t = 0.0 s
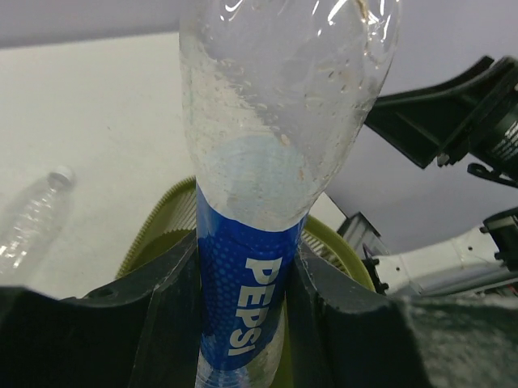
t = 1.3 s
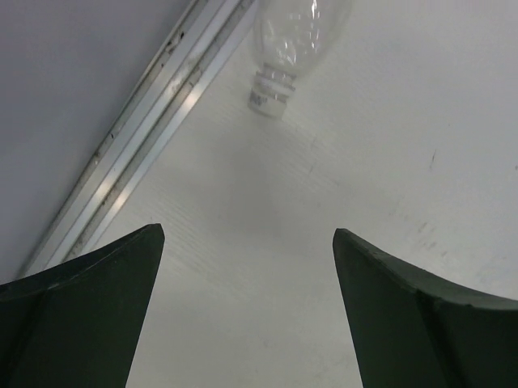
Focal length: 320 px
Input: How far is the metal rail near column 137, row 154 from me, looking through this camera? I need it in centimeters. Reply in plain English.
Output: Depth: 26.6 cm.
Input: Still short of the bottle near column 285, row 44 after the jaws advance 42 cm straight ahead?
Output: no
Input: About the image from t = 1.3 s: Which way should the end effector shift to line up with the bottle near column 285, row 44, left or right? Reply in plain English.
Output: My answer: right.
